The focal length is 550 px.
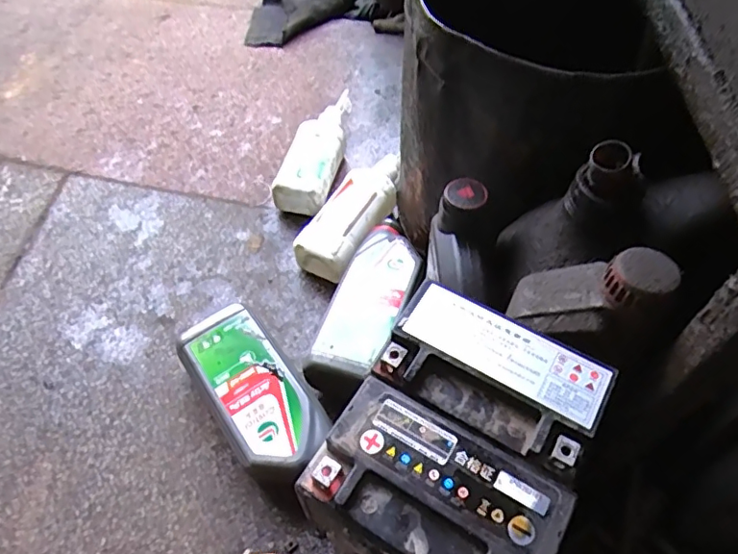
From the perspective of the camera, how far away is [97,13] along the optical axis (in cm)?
126.8

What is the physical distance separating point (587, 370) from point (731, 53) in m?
0.206

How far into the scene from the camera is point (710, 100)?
1.088ft

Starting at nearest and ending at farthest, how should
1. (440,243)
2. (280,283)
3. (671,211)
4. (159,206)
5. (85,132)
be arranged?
(671,211) → (440,243) → (280,283) → (159,206) → (85,132)

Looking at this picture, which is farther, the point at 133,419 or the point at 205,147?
the point at 205,147

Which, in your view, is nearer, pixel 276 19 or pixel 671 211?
pixel 671 211

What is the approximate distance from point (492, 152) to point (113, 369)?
1.611 feet

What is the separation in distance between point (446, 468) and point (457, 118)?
0.326 meters

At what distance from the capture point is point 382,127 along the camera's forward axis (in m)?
0.898

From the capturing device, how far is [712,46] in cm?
33.8

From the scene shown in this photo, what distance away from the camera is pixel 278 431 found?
528 mm

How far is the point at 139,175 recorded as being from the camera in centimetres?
84.5

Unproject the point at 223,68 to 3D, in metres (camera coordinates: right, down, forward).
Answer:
(-0.272, -0.388, 1.024)

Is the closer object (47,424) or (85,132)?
(47,424)

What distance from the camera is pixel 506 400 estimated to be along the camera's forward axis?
35.9cm

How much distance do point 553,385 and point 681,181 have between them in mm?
221

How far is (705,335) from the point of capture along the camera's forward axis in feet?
1.054

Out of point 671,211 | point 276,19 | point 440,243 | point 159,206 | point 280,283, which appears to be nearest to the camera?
point 671,211

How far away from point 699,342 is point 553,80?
236 millimetres

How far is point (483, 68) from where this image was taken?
1.532 feet

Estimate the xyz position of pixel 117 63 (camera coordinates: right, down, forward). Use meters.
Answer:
(-0.494, -0.419, 1.079)

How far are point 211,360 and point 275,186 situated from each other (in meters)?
0.283

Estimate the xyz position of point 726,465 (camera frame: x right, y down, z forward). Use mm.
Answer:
(282, 149, 432)
